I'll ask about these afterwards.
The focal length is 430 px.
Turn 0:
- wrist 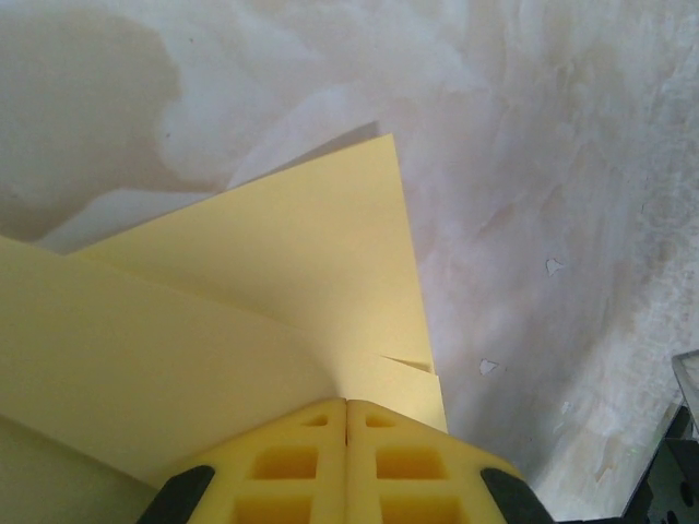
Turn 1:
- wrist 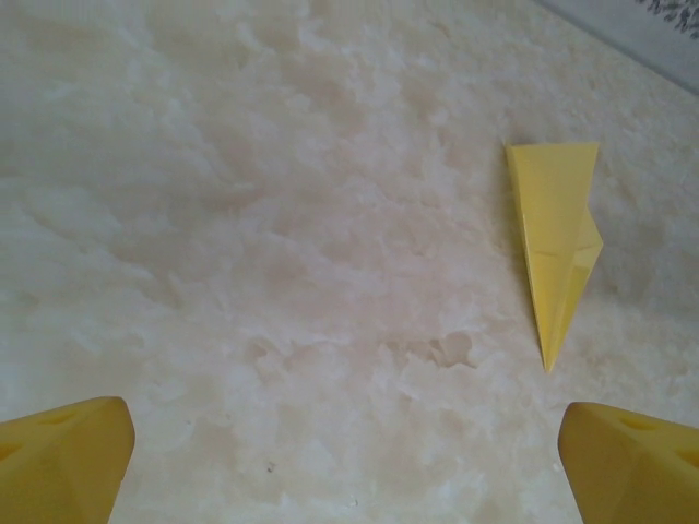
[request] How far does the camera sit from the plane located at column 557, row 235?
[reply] Around 0.359 m.
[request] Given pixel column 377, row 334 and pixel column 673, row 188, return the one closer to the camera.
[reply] Pixel column 377, row 334.
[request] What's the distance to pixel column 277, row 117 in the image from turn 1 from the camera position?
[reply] About 0.310 m from the camera.
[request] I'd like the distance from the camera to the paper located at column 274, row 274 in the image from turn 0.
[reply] It's about 0.076 m away.
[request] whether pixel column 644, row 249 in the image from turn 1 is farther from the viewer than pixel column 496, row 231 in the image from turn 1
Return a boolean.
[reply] true
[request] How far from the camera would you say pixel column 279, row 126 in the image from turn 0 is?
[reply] The depth is 0.075 m.
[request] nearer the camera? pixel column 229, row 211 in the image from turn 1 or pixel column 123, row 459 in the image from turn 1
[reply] Pretty sure it's pixel column 123, row 459 in the image from turn 1.
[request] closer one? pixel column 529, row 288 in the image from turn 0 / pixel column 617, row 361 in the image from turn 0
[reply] Pixel column 529, row 288 in the image from turn 0, by the look of it.
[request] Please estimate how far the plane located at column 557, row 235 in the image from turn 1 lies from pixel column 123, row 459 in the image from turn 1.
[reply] It's about 0.358 m.
